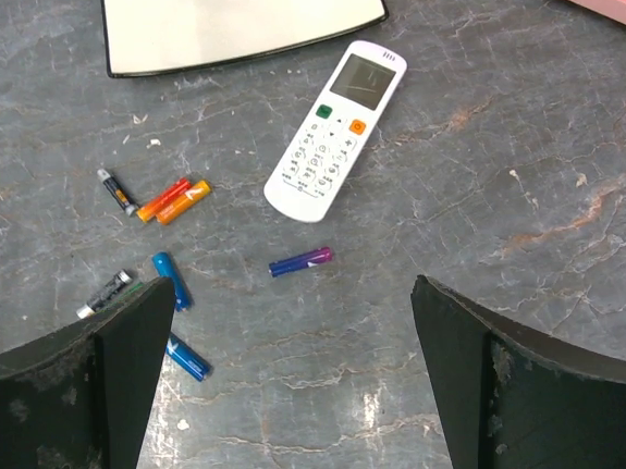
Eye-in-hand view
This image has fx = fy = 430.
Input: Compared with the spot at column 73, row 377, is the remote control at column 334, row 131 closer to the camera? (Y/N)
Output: N.
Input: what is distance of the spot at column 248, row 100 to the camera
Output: 0.327 m.
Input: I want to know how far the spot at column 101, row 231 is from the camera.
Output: 0.304 m.
